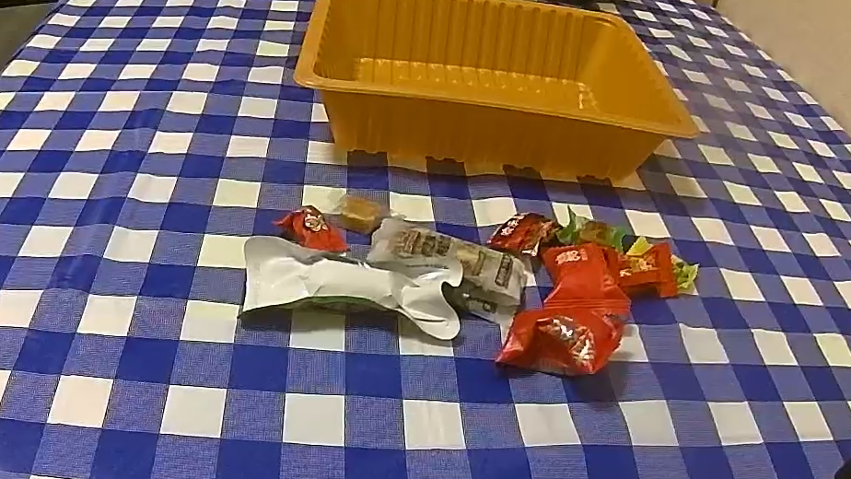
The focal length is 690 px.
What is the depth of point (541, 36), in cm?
56.2
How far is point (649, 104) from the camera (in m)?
0.47
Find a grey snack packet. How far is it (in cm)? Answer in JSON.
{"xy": [494, 280], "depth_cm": 36.3}
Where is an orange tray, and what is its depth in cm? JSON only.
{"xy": [387, 52], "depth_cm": 57.4}
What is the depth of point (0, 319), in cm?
32.6
